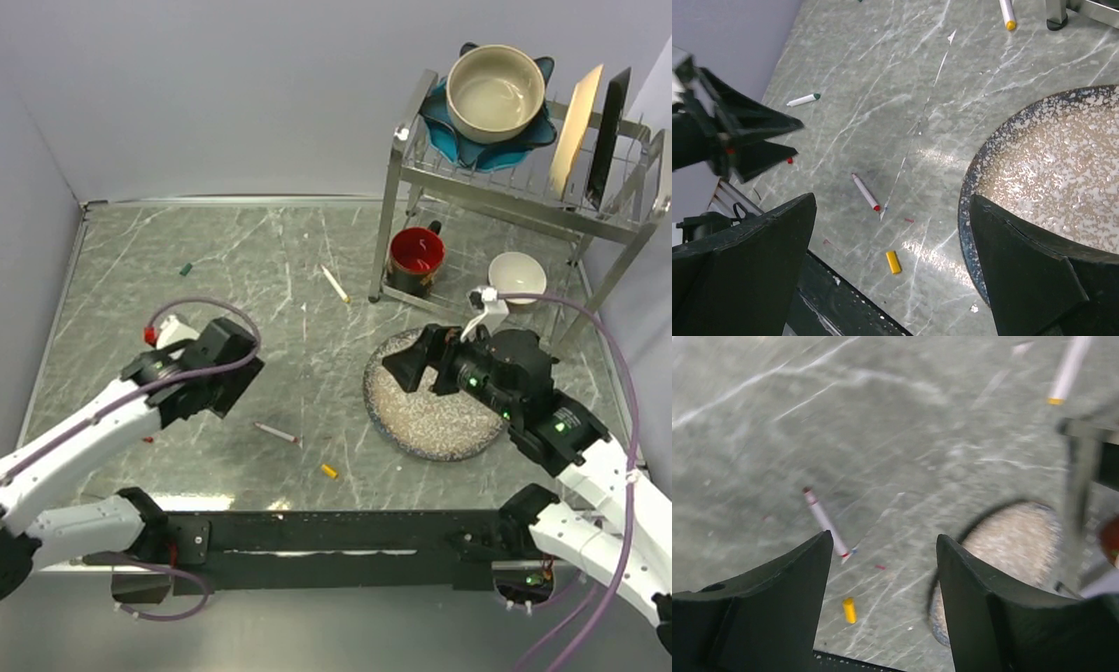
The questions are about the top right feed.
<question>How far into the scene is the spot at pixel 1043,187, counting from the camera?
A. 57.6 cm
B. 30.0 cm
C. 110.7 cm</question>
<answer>B</answer>
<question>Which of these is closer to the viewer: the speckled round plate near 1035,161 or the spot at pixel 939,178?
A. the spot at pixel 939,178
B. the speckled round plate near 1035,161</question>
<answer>B</answer>
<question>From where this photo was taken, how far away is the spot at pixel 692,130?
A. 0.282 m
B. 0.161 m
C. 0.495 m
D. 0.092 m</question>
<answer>A</answer>
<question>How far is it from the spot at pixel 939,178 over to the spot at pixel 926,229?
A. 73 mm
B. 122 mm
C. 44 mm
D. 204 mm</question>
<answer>A</answer>
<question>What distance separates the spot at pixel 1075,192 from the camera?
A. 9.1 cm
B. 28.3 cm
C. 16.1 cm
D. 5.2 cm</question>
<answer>B</answer>
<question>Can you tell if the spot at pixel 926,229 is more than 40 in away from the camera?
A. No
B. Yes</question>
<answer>A</answer>
